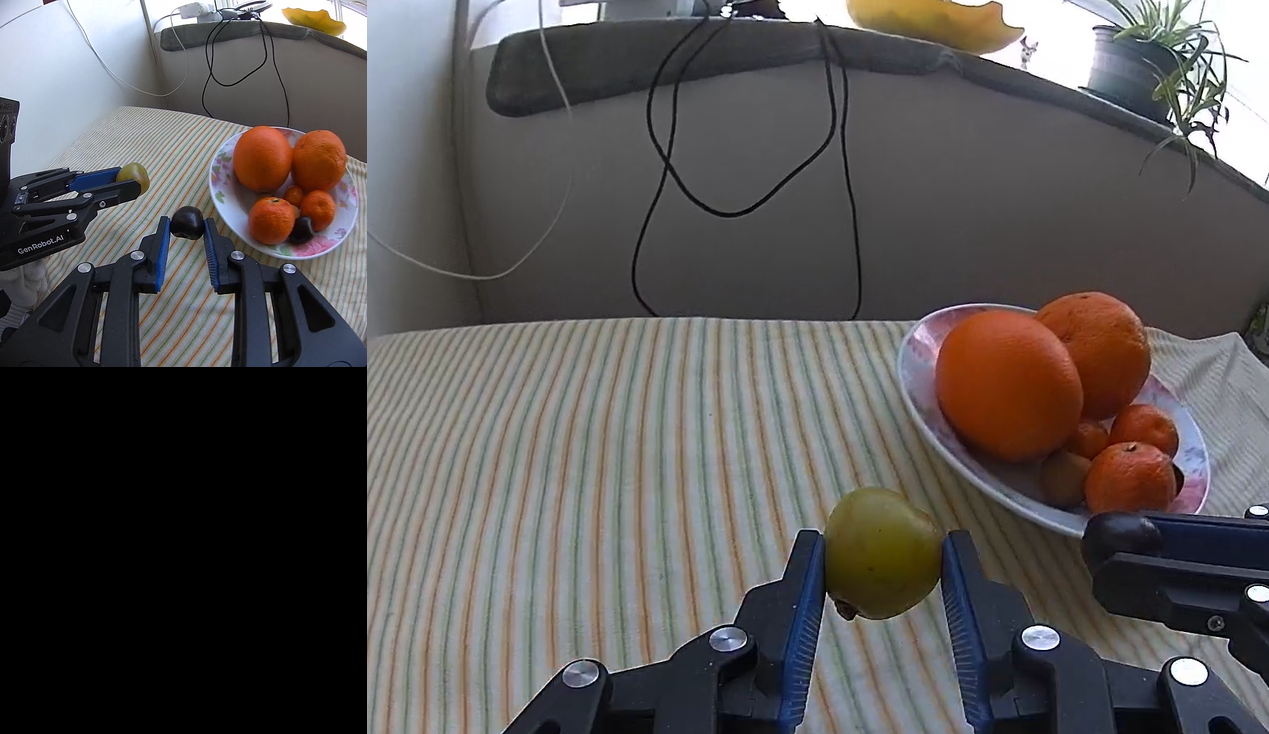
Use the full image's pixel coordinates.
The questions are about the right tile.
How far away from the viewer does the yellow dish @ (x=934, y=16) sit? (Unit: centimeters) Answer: 39 centimeters.
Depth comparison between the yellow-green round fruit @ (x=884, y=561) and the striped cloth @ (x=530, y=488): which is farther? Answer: The striped cloth.
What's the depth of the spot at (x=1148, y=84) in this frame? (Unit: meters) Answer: 0.43 meters.
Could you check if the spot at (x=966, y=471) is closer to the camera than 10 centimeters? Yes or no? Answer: No.
